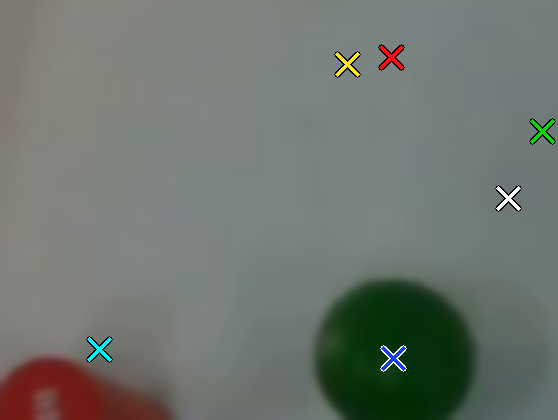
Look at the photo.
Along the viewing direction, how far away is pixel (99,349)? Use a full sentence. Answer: The estimated depth of pixel (99,349) from the camera is 39.4 centimetres.
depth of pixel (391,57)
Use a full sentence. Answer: From where the picture was taken, pixel (391,57) is about 40.3 centimetres away.
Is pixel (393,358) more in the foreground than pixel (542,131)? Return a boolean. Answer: True
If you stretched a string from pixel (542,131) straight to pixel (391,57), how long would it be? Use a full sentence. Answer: Going straight from pixel (542,131) to pixel (391,57) covers 5.4 centimetres.
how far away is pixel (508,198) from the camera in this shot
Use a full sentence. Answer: In this image, the depth of pixel (508,198) is roughly 37.8 centimetres.
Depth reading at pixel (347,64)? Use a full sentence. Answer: As far as I can tell, pixel (347,64) is 40.6 centimetres from the camera.
